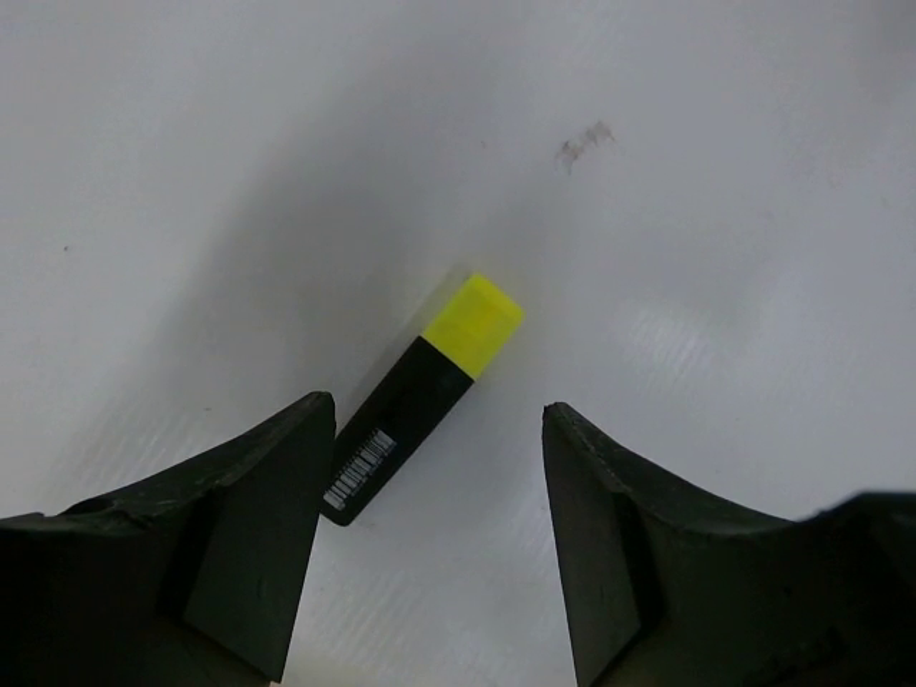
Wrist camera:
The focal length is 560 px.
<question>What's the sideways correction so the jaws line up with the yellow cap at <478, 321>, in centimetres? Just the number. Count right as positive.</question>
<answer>1.3</answer>
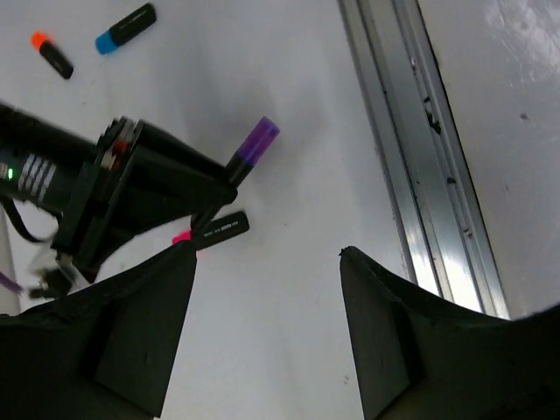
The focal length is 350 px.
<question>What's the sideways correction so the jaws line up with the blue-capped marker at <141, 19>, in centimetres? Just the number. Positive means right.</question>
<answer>-17.5</answer>
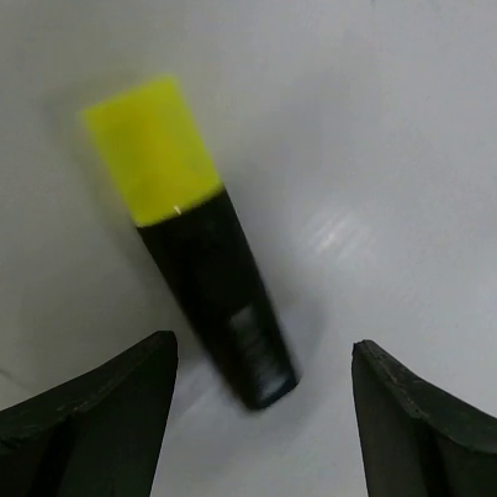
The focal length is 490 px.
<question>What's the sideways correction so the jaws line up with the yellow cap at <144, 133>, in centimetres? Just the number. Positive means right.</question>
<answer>-2.8</answer>
